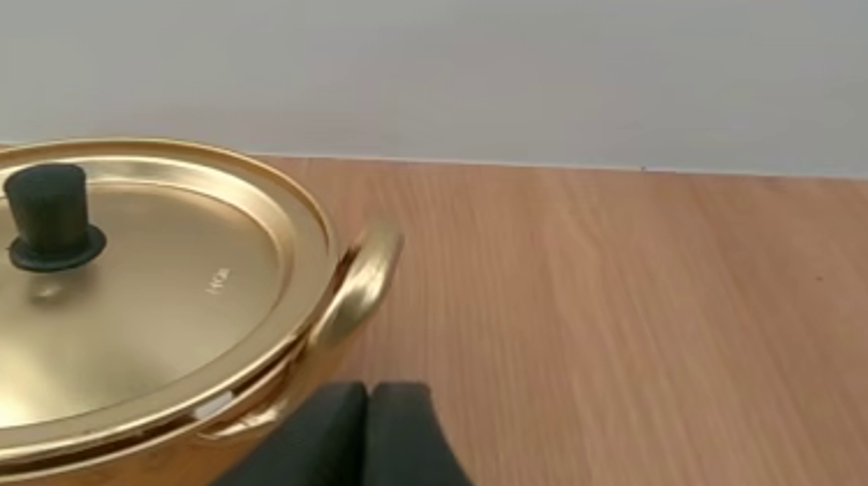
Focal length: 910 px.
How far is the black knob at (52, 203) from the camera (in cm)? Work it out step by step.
Physical size ≈ 3.2 cm
Opposite edges: (49, 166), (60, 272)
Size in pixels = √((60 − 49)² + (272 − 166)²) = 107 px
Depth = focal length × physical size / size in pixels = 910 × 3.2 / 107 = 27.2 cm
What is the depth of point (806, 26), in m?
0.471
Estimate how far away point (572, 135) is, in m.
0.500
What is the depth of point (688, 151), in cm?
50.6
